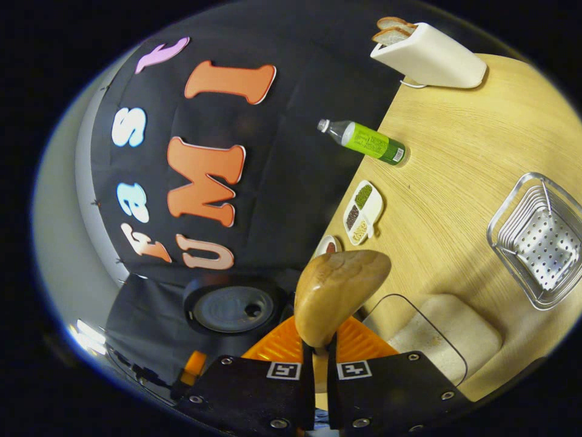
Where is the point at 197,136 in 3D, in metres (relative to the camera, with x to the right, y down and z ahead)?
(-0.319, -0.306, 0.538)

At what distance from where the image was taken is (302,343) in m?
0.086

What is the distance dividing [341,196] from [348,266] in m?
0.640

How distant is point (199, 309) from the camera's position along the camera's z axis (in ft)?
1.083

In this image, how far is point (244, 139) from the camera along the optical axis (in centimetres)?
55.9

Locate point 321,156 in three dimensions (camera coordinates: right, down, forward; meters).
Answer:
(0.093, -0.229, 0.594)

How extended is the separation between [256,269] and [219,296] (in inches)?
23.49

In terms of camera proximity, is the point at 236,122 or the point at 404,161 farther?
the point at 236,122

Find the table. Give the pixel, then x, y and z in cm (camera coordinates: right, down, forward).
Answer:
(473, 158), at (26.6, -10.8, 17.8)

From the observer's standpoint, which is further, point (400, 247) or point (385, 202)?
point (385, 202)

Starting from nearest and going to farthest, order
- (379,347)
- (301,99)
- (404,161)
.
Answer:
(379,347) < (404,161) < (301,99)

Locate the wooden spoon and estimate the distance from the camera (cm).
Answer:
(334, 291), 7.3 cm

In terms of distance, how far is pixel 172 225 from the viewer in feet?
2.470

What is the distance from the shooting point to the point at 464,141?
0.630 ft

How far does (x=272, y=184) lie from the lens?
0.661 meters

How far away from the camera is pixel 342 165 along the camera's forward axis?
0.611m

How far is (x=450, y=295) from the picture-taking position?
0.169 metres

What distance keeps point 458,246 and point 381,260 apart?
0.729 ft

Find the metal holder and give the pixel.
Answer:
[542, 243]

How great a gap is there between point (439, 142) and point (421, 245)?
22.3 cm

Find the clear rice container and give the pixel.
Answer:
(442, 337)
